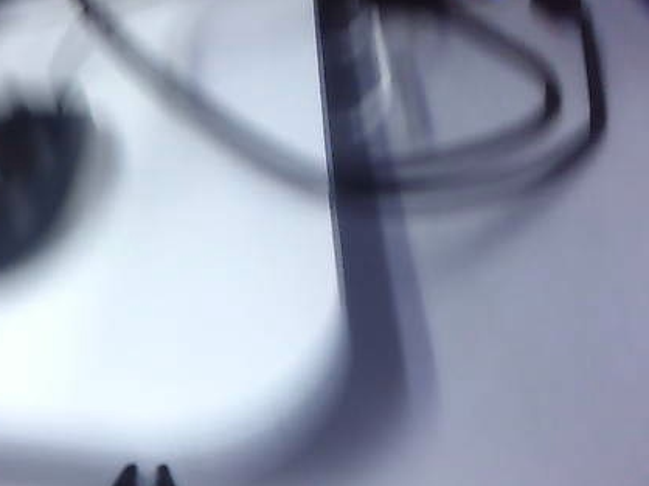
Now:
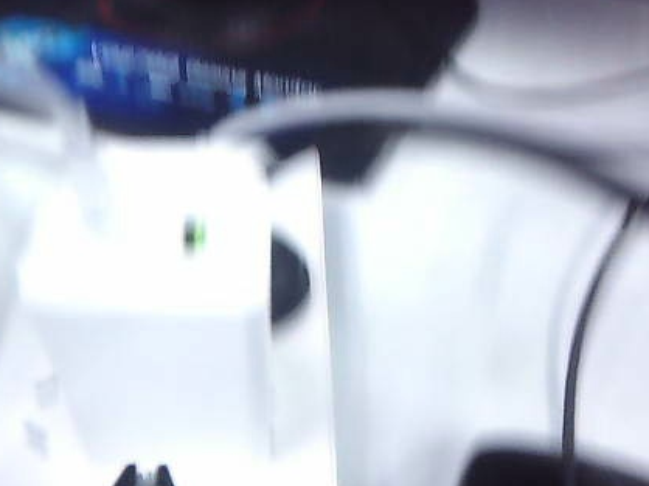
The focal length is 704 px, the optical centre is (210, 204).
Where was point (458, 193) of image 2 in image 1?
[24, 44]
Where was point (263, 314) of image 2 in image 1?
out of view
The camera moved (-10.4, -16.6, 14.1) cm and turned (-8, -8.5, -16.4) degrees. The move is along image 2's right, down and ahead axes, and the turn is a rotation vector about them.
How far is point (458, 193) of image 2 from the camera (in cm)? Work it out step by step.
In image 1: (24, 44)
Lens distortion: small
Corrected for the turn = (24, 44) rotated by (8, 8.5, 16.4) degrees = (193, -90)
Shift in y = -90 - 193 = -283 px
Pixels from centre = -90 - 204 = -294 px
Depth = (focal length · move down - pixels from centre · move ahead) / shift = (704 · (-16.6) - (-294) · 14.1) / (-283) = (-11686.4 - (-4145.4)) / (-283) = -7541 / (-283) = 26.6 cm
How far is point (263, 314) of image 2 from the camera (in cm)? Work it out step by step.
In image 1: out of view, so can't triangulate
Depth ≈ 12.1 cm
